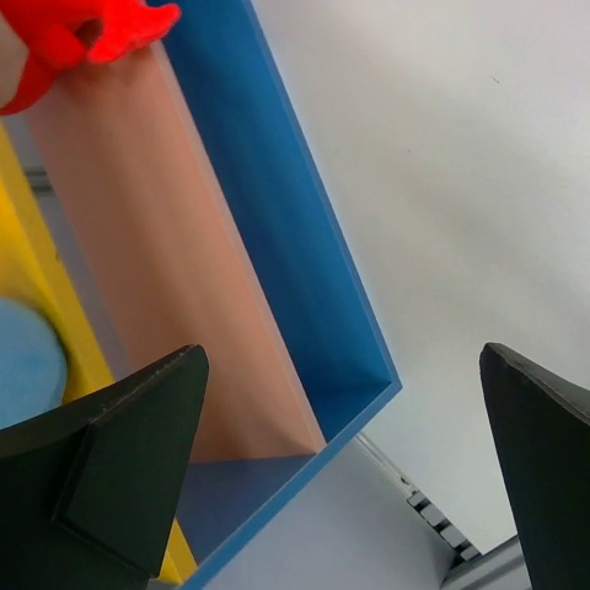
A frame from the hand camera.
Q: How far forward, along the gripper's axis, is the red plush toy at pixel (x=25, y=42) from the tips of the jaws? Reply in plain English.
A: I'd say 0.268 m.
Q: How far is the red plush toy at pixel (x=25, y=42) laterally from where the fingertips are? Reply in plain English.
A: About 0.224 m to the left.
